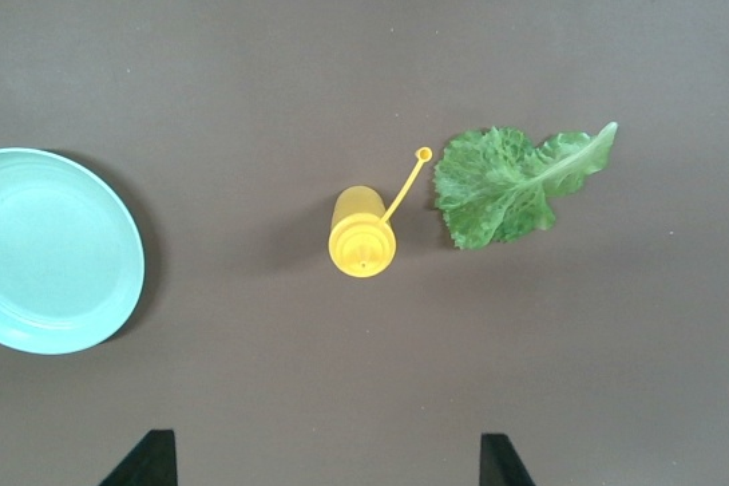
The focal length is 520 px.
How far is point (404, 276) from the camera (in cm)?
52.4
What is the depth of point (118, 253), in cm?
49.6
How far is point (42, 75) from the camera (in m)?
0.459
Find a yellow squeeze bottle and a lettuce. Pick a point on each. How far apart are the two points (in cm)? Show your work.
Yellow squeeze bottle: at (361, 241), depth ≈ 35.9 cm
Lettuce: at (495, 181), depth ≈ 47.9 cm
Difference across the image ≈ 13.6 cm
Depth difference = 47.9 - 35.9 = 12.0 cm
Straight-line distance = sqrt(difference across the image^2 + depth difference^2) = sqrt(13.6^2 + 12.0^2) = 18.1 cm
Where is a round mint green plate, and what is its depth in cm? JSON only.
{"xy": [40, 253], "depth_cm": 49.6}
